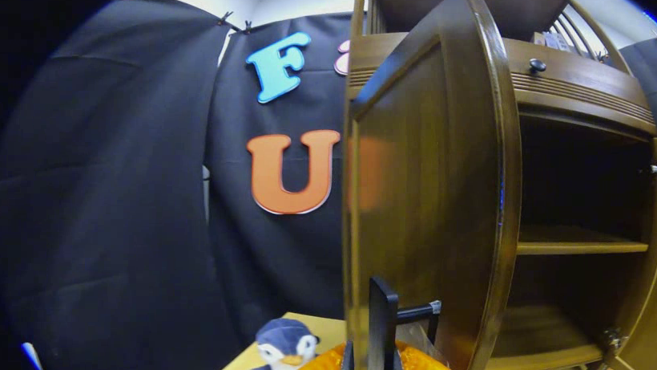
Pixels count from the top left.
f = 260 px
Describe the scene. A brown wooden cabinet with an open door stands on the right, showing dark, mostly empty shelves. Behind it, black fabric hangs as a backdrop with large colorful letters on it, including a blue F and an orange U. A plush penguin sits near the bottom, beside something orange and a black gripper part.
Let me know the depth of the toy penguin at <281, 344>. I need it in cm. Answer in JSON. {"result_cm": 30.6}
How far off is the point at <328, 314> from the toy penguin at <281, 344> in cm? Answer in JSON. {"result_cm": 54.2}
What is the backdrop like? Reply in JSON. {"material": "fabric", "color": "black"}
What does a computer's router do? A router directs data between networks, such as between a home network and the internet.
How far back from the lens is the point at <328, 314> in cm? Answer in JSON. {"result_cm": 78.6}
